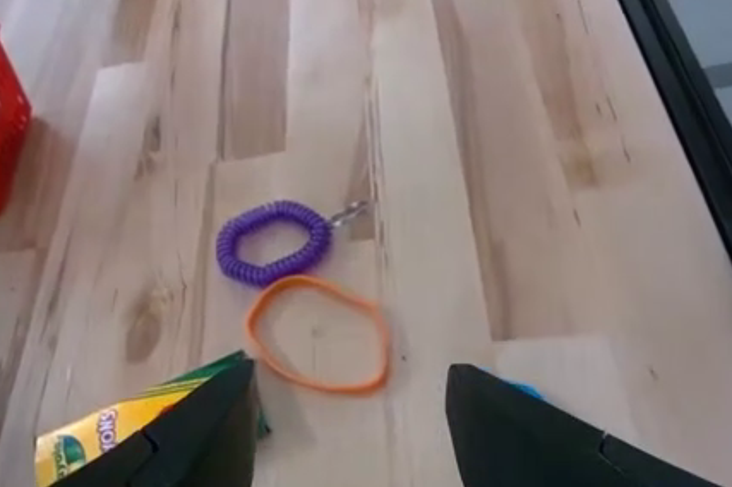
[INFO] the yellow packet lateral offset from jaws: 9.6 centimetres left
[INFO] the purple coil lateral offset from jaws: 3.6 centimetres left
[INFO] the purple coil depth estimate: 26.0 centimetres
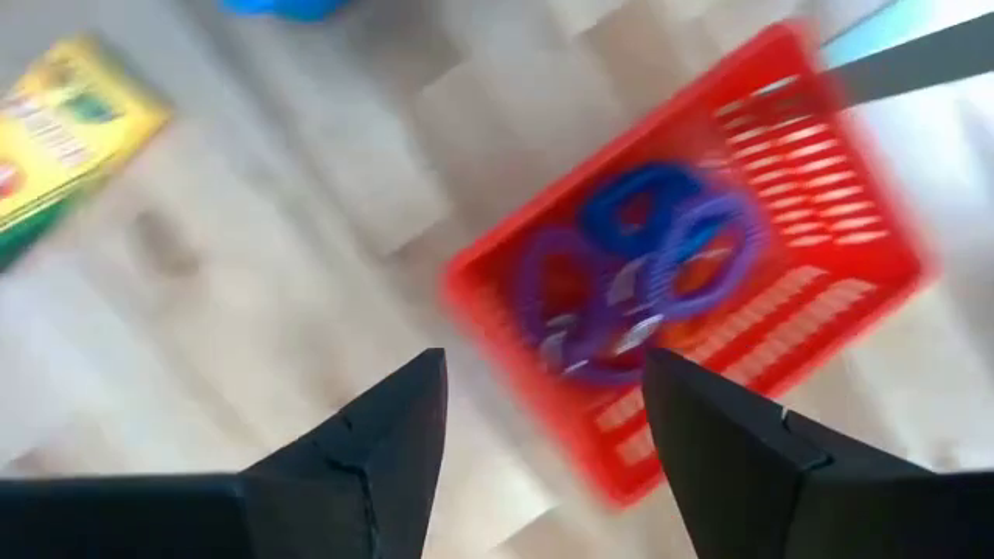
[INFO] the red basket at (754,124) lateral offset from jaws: 9.3 centimetres right
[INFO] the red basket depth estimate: 21.1 centimetres
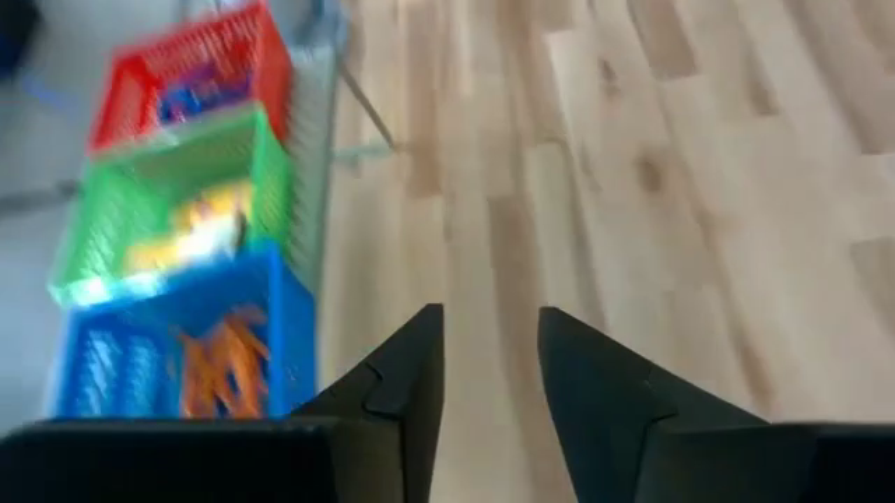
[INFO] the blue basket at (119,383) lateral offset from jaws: 22.9 centimetres left
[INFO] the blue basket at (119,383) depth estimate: 29.5 centimetres
